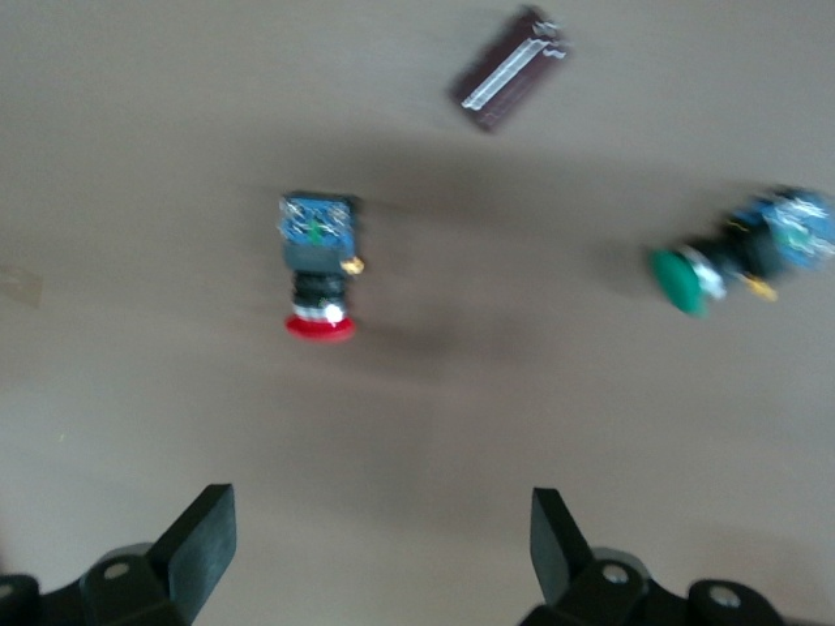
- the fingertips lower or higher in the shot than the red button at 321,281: lower
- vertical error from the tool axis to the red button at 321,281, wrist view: up 6.5 cm
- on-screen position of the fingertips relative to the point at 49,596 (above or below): above
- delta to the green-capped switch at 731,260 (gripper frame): right 17.0 cm, then up 7.7 cm, then forward 9.9 cm
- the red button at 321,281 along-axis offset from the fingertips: 11.9 cm
